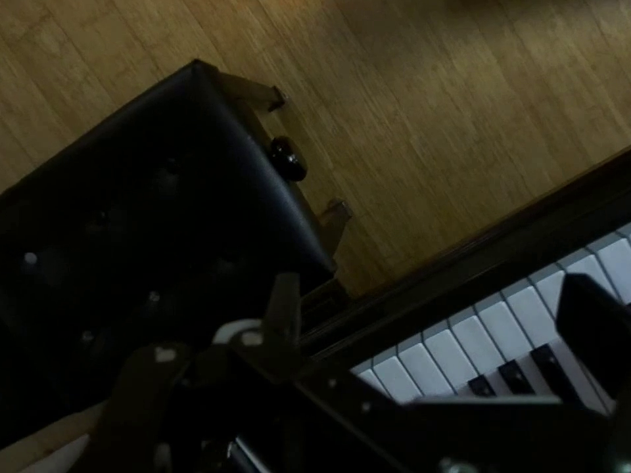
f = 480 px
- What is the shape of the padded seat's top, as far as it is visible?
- The visible part of the padded seat's top appears rectangular.
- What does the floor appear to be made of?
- The floor appears to be made of wood or bamboo planks.
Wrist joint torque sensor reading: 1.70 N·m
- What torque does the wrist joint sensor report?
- The wrist joint sensor reports a torque of 1.70 N·m.
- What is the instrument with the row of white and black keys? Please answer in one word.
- Piano
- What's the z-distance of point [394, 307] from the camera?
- 40.9 cm.
